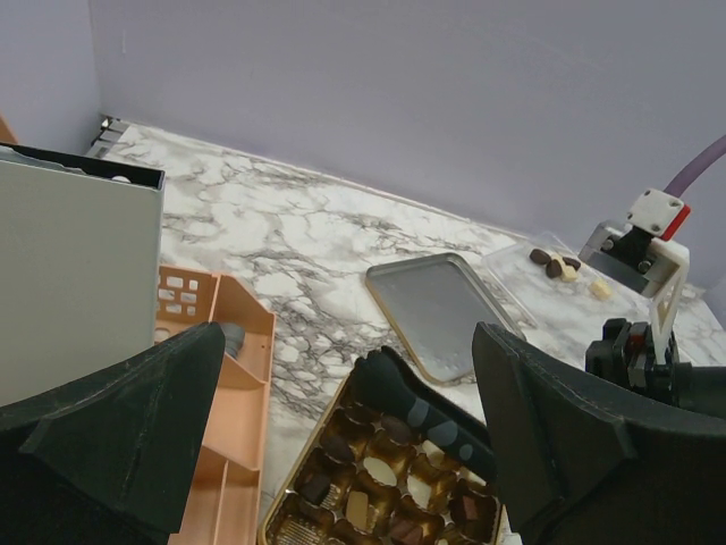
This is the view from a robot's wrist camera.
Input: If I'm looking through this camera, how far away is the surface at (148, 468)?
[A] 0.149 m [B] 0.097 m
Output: [B]
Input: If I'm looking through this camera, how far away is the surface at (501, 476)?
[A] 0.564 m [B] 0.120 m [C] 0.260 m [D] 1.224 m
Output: [B]
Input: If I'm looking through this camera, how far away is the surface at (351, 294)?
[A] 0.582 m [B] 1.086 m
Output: [A]
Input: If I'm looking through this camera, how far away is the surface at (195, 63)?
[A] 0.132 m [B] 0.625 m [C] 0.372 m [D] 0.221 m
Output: [B]
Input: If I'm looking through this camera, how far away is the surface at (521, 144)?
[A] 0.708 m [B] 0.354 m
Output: [A]
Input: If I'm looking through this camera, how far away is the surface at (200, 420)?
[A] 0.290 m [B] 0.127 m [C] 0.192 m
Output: [B]
